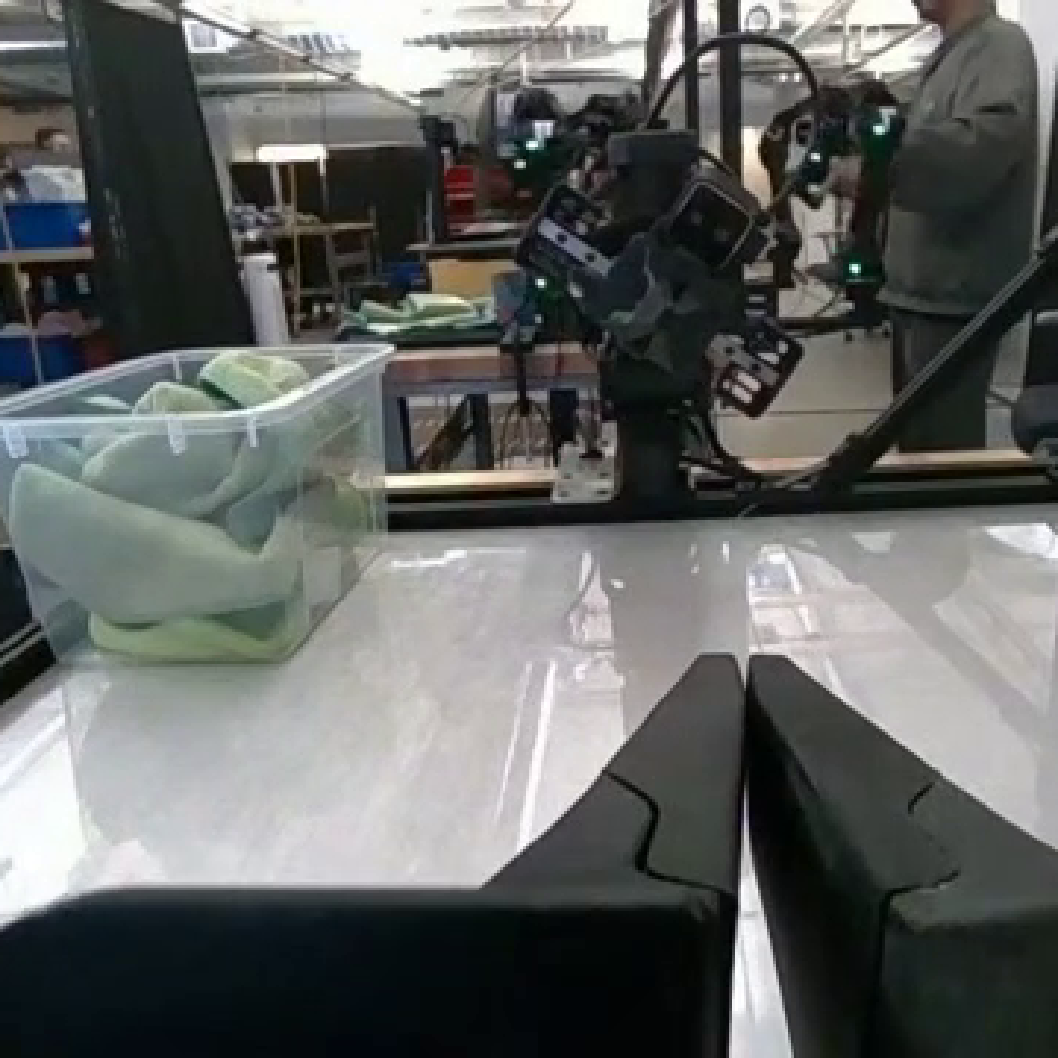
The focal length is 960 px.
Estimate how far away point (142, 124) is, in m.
3.136
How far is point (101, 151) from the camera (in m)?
3.032
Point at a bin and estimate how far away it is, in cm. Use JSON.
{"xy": [189, 465], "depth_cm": 52.4}
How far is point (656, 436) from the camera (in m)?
0.750
